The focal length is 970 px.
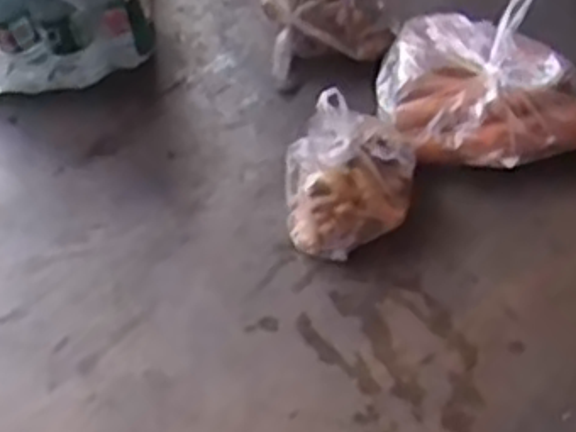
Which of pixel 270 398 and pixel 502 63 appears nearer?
pixel 270 398

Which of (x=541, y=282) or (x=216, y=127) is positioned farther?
(x=216, y=127)

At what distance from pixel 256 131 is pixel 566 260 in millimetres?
413

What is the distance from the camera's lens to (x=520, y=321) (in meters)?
1.026

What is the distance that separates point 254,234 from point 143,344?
0.173 meters

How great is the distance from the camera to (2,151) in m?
1.243

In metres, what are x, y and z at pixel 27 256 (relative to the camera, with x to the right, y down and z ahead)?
(-0.297, 0.046, 1.131)

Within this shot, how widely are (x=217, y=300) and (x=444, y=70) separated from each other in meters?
0.401

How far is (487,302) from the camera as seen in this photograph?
1.042 metres

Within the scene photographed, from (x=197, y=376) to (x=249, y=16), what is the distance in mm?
564

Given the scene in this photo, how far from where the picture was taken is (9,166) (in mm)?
1227

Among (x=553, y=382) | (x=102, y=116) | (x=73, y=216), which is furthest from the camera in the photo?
(x=102, y=116)

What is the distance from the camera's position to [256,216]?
1.129m

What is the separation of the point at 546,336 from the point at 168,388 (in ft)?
1.297

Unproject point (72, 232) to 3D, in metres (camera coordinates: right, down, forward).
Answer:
(-0.250, 0.019, 1.142)

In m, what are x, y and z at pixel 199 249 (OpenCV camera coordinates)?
(-0.099, 0.037, 1.101)

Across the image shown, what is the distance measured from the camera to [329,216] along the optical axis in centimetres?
108.2

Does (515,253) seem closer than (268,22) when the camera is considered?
Yes

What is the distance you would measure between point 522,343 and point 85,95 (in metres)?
0.657

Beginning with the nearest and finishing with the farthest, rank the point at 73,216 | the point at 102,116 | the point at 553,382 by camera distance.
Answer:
the point at 553,382 → the point at 73,216 → the point at 102,116

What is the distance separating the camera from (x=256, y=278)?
107.6 centimetres

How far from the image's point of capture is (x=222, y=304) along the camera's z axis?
1.067 meters

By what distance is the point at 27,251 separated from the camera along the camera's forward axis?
1.136 metres
